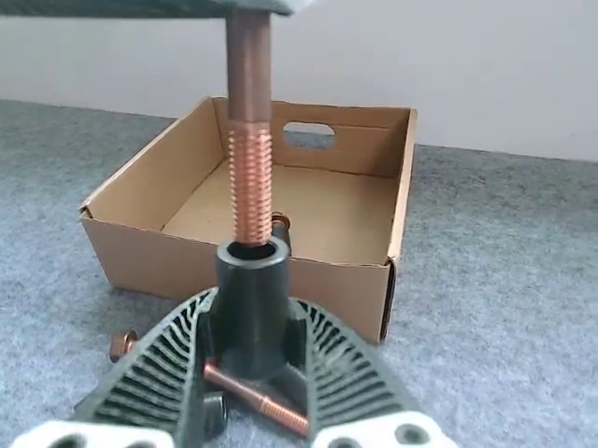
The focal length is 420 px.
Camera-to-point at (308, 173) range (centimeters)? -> 39.7 centimetres
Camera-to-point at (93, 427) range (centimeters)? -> 7.3 centimetres
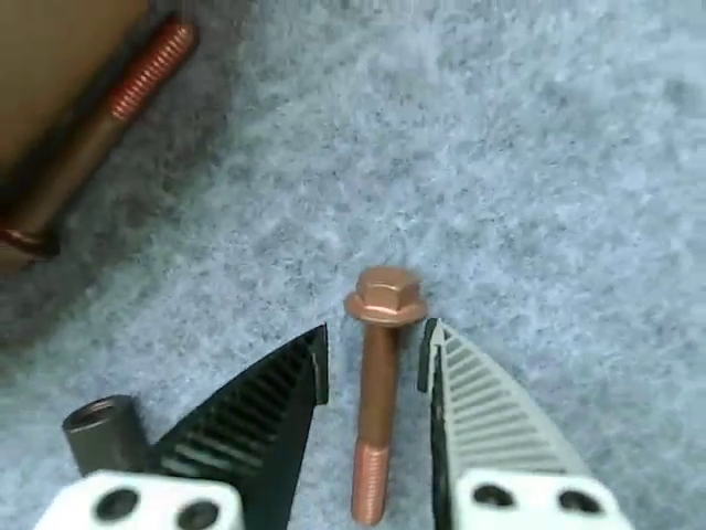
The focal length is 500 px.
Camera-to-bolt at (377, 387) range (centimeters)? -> 12.1 centimetres
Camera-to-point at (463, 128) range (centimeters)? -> 10.9 centimetres
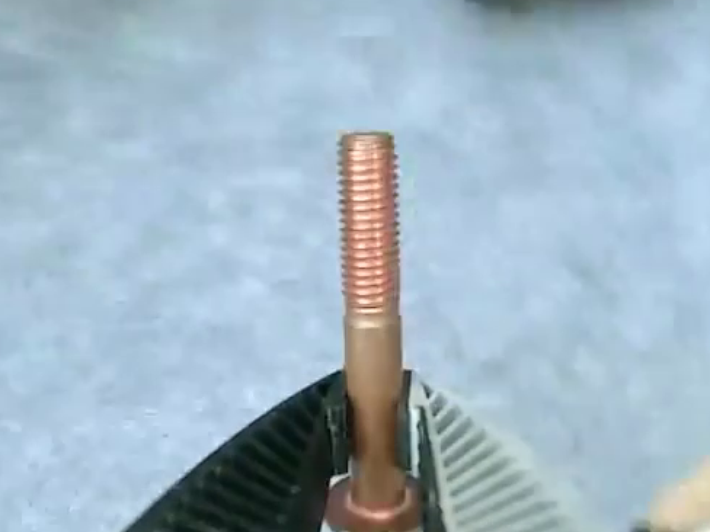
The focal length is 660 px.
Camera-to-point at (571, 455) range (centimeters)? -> 18.4 centimetres
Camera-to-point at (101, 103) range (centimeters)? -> 15.0 centimetres
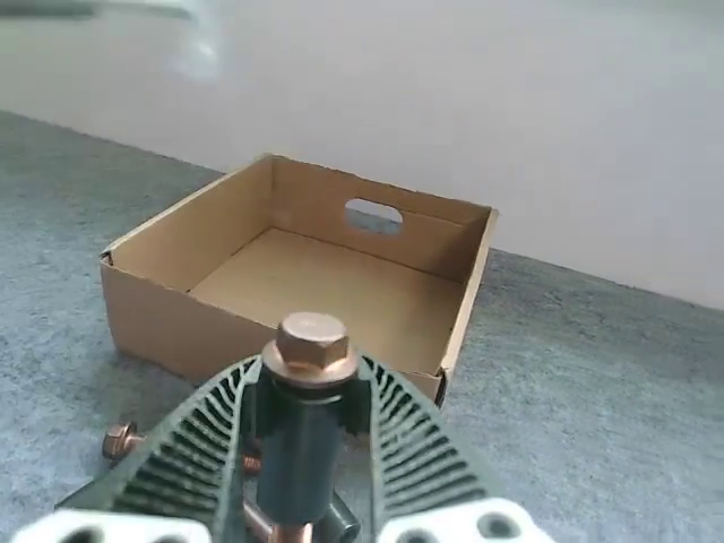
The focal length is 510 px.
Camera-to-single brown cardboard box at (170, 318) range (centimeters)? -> 25.5 centimetres
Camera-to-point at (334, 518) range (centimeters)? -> 21.7 centimetres
